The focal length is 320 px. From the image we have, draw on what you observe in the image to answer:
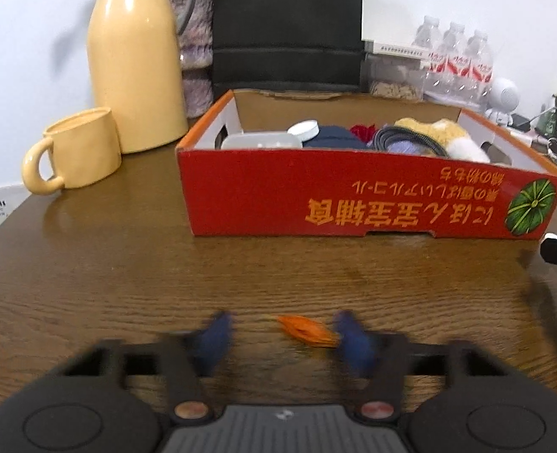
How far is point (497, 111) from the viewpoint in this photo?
0.55m

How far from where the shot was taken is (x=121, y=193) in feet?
1.00

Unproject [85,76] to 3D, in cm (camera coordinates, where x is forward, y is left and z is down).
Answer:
(58.3, 45.6, -36.0)

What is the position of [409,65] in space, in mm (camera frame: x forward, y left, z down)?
(454, -221, -277)

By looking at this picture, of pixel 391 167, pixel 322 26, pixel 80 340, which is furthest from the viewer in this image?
pixel 322 26

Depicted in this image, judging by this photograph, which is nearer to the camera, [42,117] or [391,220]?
[391,220]

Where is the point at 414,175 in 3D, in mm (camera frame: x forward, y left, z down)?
(198, -92, -36)

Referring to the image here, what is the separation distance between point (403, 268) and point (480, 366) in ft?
0.44

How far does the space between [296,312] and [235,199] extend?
8.7cm

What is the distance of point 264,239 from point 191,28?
432mm

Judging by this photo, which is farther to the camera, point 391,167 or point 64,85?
point 64,85

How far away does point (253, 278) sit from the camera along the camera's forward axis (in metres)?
0.20

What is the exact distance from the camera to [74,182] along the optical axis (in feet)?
1.05

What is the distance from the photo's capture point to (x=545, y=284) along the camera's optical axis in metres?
0.18

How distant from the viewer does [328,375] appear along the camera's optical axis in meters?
0.14

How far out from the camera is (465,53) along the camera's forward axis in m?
0.50

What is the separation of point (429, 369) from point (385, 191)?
143 millimetres

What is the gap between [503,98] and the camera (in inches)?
20.21

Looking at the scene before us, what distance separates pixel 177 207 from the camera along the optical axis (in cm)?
27.5

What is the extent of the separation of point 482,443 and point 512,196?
231 millimetres

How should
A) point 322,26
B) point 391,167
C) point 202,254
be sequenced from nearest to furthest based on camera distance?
1. point 391,167
2. point 202,254
3. point 322,26

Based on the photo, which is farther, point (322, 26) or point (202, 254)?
point (322, 26)

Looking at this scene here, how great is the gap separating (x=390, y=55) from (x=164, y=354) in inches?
19.90
